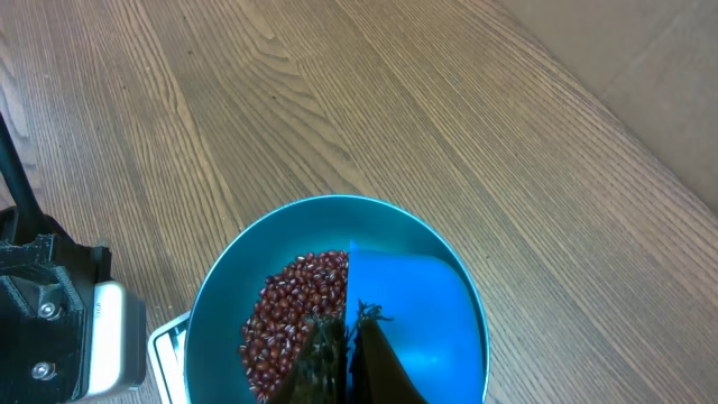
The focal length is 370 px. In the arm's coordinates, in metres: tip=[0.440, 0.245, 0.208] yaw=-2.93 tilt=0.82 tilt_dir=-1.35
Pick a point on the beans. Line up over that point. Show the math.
Beans: at (292, 309)
Spot straight below the gripper: (358, 345)
Gap right in the image ~ -0.045 m
Gap up in the image ~ 0.022 m
Image right, in the arm's axes = (cos(yaw), sin(yaw)) = (cos(-2.93), sin(-2.93)) = (-0.978, -0.210)
Image up, in the arm's axes = (-sin(yaw), cos(yaw)) = (0.210, -0.978)
Move = gap right * image right + gap up * image up = -0.045 * (-0.978, -0.210) + 0.022 * (0.210, -0.978) = (0.049, -0.012) m
New position = tip + move = (0.440, 0.245) + (0.049, -0.012) = (0.489, 0.233) m
Distance to move = sqrt(0.049**2 + (-0.012)**2) = 0.050 m
Lined up already (within 0.02 m)? 0.050 >= 0.02, so no
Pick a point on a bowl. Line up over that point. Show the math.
Bowl: at (219, 320)
Spot straight below the gripper: (358, 345)
Gap right in the image ~ -0.087 m
Gap up in the image ~ 0.013 m
Image right, in the arm's axes = (cos(yaw), sin(yaw)) = (cos(-2.93), sin(-2.93)) = (-0.978, -0.210)
Image up, in the arm's axes = (-sin(yaw), cos(yaw)) = (0.210, -0.978)
Move = gap right * image right + gap up * image up = -0.087 * (-0.978, -0.210) + 0.013 * (0.210, -0.978) = (0.088, 0.006) m
New position = tip + move = (0.440, 0.245) + (0.088, 0.006) = (0.528, 0.251) m
Distance to move = sqrt(0.088**2 + 0.006**2) = 0.088 m
Lined up already (within 0.02 m)? 0.088 >= 0.02, so no
